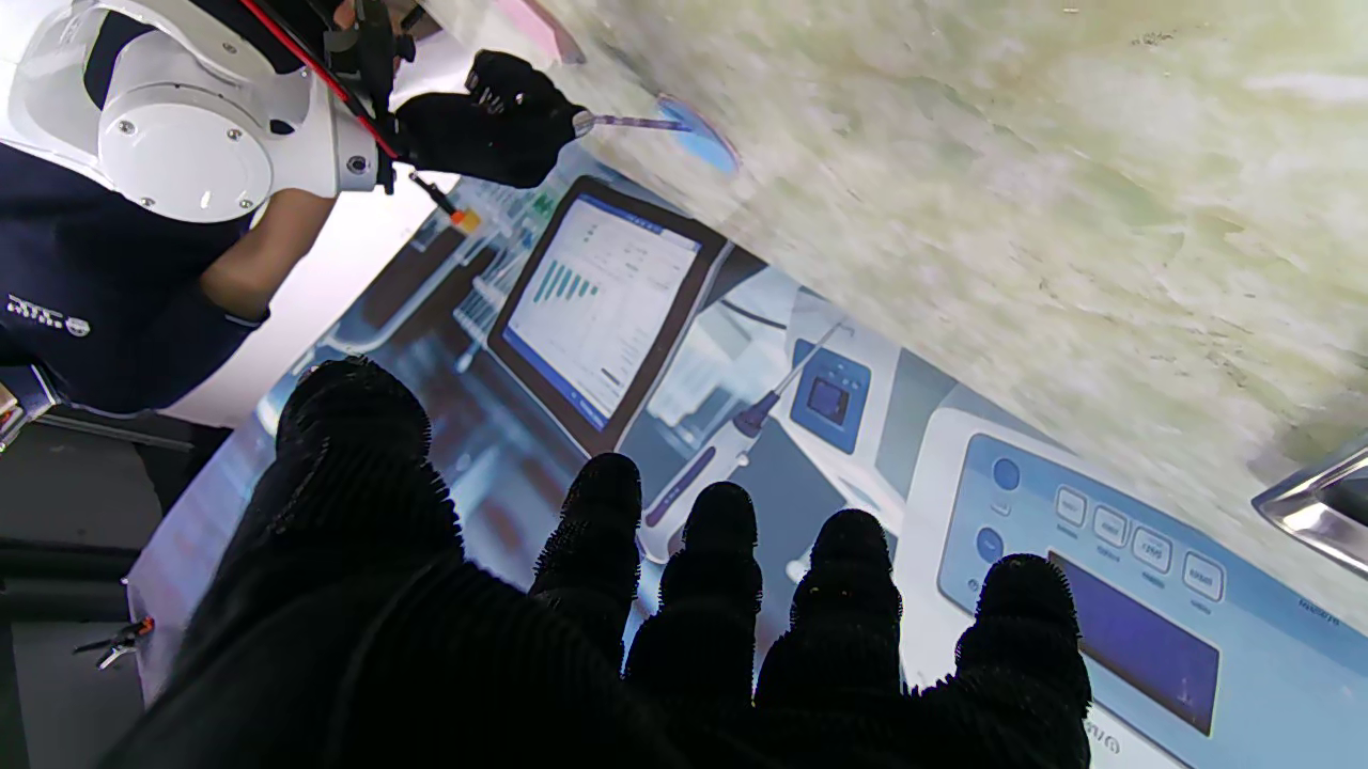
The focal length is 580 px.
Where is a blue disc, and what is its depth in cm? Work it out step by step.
Location: (705, 145)
Opposite edges: (659, 99), (733, 173)
Size in pixels = √((733 - 659)² + (173 - 99)²) = 105 px
Physical size ≈ 8.5 cm
Depth = focal length · physical size / size in pixels = 580 · 8.5 / 105 = 47.0 cm
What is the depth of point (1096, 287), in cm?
27.7
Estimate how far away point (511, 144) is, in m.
0.399
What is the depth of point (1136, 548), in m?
0.510
